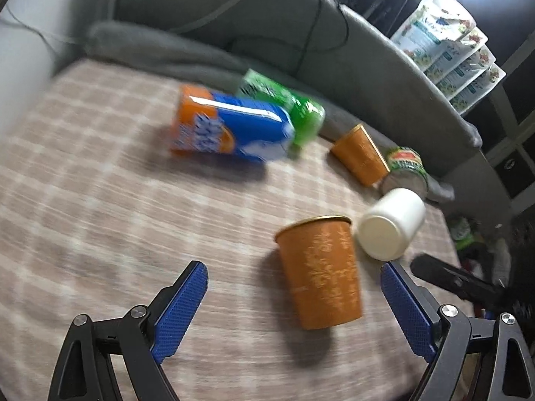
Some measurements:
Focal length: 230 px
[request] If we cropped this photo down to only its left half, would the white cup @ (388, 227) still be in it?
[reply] no
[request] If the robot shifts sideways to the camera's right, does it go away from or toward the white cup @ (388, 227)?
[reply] toward
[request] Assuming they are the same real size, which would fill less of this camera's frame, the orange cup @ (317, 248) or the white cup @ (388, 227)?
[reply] the white cup
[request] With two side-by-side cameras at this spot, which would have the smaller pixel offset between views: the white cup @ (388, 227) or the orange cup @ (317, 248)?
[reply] the white cup
